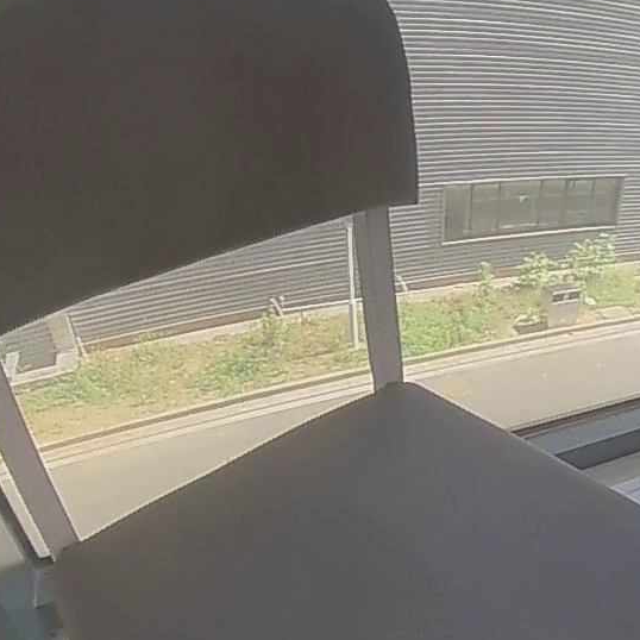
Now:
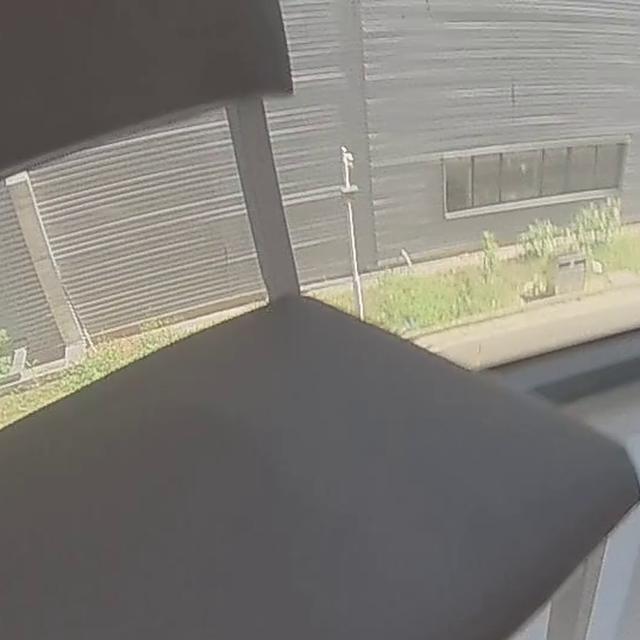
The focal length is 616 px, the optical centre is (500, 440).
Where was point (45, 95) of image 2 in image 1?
[203, 199]
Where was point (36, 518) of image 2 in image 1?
[204, 608]
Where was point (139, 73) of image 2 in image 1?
[287, 180]
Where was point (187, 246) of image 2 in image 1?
[261, 309]
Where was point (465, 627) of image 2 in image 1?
out of view
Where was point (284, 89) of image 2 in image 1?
[404, 195]
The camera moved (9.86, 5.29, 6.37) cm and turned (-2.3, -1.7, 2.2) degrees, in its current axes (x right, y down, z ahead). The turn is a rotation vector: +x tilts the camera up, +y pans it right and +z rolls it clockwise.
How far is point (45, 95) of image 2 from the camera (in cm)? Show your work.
Same point in image 1: (203, 199)
Lens distortion: too large to triangulate
Estimated depth: about 30.8 cm
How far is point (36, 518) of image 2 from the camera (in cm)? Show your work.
Same point in image 1: (204, 608)
Lens distortion: too large to triangulate
Estimated depth: about 30.5 cm
